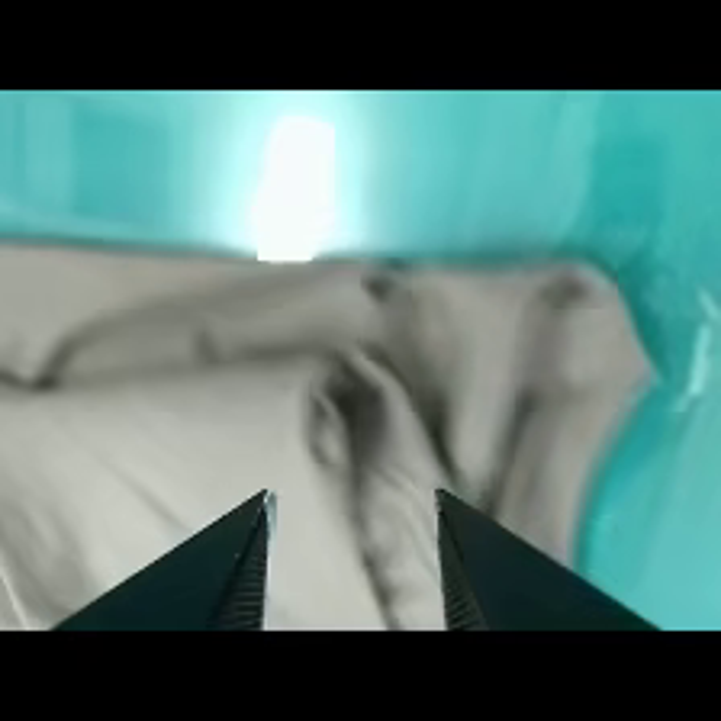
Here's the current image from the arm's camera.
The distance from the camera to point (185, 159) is 284 mm.
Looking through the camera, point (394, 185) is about 265 mm away.
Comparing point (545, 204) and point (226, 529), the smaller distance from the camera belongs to point (226, 529).
